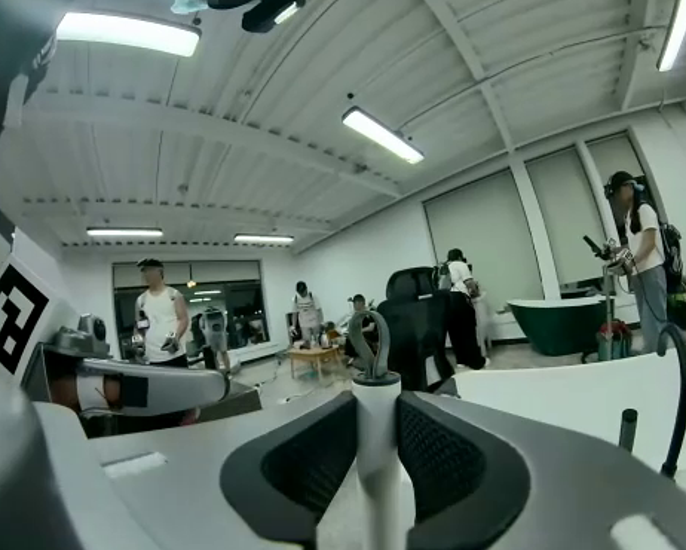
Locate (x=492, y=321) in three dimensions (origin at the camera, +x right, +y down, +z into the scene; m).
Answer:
(2.061, 0.661, 2.669)

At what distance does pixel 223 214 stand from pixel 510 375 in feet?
13.31

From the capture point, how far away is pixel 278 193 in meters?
3.31

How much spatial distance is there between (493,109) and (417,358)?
249.2 centimetres

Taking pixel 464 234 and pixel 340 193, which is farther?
pixel 340 193

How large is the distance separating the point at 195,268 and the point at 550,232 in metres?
6.42

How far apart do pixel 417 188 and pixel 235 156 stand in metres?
2.58

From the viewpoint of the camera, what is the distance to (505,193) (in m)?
2.56

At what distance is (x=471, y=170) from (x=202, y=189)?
3.82m

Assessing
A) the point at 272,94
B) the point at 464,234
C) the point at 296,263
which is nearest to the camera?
the point at 272,94

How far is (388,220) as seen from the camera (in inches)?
157.32

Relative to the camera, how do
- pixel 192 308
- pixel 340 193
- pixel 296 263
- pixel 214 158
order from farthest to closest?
pixel 296 263
pixel 192 308
pixel 340 193
pixel 214 158

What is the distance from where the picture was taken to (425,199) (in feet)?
11.30

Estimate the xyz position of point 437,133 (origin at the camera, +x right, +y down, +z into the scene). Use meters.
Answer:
(1.079, -1.725, 2.284)

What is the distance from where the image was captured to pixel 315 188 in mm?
3300

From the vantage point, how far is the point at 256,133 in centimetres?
195.1

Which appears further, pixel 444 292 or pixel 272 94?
pixel 272 94

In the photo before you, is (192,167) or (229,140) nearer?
(229,140)

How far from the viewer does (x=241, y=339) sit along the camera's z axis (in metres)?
4.99

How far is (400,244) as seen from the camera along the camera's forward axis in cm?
382.8

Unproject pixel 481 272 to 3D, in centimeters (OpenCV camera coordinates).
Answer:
(199.6, -3.7, 286.3)

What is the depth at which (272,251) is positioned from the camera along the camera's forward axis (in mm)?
5520

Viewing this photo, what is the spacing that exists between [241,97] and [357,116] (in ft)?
3.27
